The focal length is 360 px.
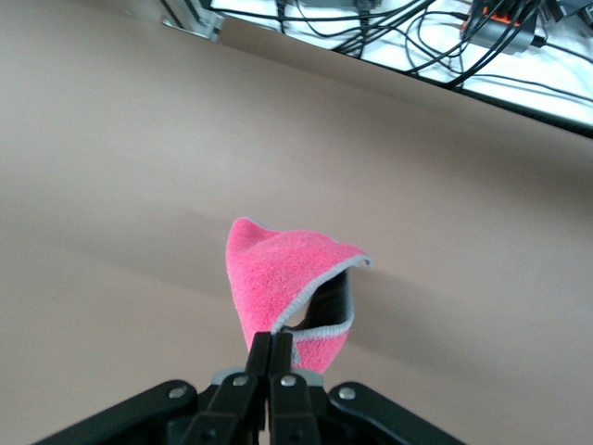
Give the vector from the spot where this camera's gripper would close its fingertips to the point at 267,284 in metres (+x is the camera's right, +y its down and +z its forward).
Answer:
(-0.007, -0.025, 0.041)

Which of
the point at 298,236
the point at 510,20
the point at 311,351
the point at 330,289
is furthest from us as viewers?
the point at 510,20

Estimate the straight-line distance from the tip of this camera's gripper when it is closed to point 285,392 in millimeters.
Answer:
54

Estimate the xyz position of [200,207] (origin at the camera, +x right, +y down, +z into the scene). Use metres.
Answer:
(-0.149, -0.025, 0.545)

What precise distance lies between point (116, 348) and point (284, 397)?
54.0cm

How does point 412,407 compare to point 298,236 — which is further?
point 412,407

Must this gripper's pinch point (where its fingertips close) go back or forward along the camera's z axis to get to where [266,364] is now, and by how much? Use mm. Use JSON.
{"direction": "back", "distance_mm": 33}

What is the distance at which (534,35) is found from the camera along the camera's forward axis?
0.502 meters

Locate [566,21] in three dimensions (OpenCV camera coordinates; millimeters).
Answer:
(385, -291, 512)

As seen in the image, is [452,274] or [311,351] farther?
[452,274]

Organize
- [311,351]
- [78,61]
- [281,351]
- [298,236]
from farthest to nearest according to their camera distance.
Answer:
1. [78,61]
2. [298,236]
3. [311,351]
4. [281,351]

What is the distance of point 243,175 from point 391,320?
12.11 inches

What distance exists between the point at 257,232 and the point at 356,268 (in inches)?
10.79

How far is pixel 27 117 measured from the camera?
0.561m

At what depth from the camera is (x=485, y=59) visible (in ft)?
1.694

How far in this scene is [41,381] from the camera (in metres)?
0.556

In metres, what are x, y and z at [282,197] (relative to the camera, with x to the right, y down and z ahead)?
(-0.025, -0.040, 0.538)

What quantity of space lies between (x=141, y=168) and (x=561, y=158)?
62.5cm

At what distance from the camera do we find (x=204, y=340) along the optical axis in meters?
0.543

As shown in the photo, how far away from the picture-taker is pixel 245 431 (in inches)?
3.96

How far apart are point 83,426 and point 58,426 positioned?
615mm

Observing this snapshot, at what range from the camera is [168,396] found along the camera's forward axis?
0.106 meters

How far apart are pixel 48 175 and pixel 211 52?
32.0 cm

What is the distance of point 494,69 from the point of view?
518mm

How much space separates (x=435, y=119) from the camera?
20.72 inches

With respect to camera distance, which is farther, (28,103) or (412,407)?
(28,103)

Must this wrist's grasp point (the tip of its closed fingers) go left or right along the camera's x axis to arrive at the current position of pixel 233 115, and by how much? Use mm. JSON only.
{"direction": "left", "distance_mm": 89}
